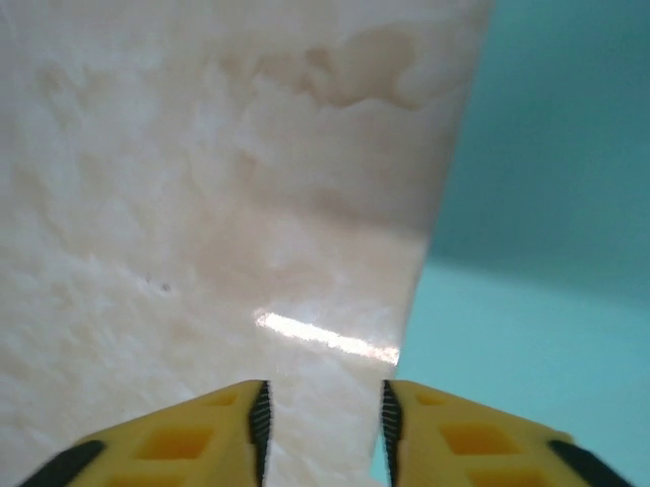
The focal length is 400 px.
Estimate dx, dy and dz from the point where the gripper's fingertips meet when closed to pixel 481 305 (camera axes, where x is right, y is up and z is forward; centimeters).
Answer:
(5.6, 1.4, 5.0)

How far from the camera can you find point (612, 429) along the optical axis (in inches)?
5.42

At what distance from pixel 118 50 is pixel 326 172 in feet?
0.352

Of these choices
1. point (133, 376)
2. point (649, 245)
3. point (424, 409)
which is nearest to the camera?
point (424, 409)

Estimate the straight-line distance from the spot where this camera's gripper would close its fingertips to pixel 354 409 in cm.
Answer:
8.3

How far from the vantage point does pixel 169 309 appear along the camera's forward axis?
0.621 ft

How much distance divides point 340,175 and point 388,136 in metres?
0.022

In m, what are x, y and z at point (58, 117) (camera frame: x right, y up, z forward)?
(-0.127, 0.062, 0.188)

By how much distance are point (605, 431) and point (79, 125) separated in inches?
9.82

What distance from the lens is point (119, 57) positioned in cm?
17.0

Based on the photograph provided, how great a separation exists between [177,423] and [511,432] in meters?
0.057

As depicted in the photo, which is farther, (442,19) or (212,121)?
(212,121)

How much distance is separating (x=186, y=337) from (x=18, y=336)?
0.119m

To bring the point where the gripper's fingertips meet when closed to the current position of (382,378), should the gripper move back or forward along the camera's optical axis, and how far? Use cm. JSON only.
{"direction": "forward", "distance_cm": 6.8}

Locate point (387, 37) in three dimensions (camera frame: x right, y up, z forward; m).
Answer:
(0.021, 0.072, 0.135)

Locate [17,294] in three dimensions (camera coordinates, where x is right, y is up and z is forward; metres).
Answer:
(-0.173, -0.026, 0.222)

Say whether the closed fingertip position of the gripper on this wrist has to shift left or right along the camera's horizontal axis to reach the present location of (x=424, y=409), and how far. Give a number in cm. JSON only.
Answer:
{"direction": "right", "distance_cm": 1.8}

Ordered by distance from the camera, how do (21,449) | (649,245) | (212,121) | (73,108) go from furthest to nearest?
(21,449) → (73,108) → (212,121) → (649,245)

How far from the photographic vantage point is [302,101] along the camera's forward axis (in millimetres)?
149

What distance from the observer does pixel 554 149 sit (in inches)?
4.98

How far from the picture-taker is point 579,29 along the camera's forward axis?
0.118m

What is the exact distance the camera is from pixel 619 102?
11.9 centimetres

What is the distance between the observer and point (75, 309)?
0.687 ft

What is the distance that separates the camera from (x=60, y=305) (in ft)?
0.699

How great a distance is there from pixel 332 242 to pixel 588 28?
106 millimetres

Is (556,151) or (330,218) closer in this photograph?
(556,151)

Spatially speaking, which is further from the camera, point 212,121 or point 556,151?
point 212,121
